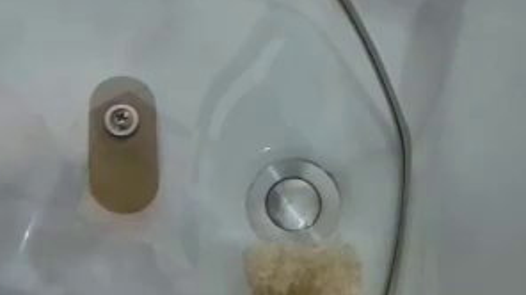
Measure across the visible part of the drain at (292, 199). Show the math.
Physical size ≈ 5.7 cm
Edge pixels: (247, 199), (338, 199)
Apparent size = 338 - 247 = 91 px
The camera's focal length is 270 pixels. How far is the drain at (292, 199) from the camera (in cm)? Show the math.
Distance = focal length * physical size / apparent size = 270 * 5.7 / 91 = 16.9 cm
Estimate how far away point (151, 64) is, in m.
0.178
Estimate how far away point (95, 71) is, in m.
0.170
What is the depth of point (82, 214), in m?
0.151
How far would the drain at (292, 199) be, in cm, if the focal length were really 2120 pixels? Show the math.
Distance = focal length * physical size / apparent size = 2120 * 5.7 / 91 = 132.8 cm
